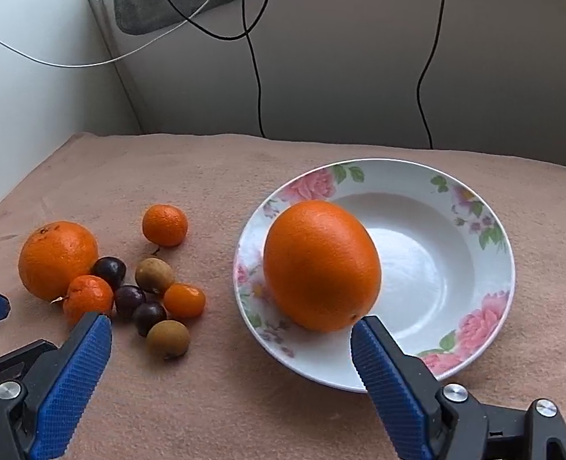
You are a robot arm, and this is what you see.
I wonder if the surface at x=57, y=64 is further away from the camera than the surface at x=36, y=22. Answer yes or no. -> Yes
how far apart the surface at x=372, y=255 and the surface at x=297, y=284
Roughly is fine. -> Approximately 42 millimeters
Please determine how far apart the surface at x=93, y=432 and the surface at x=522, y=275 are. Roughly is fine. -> Approximately 304 millimeters
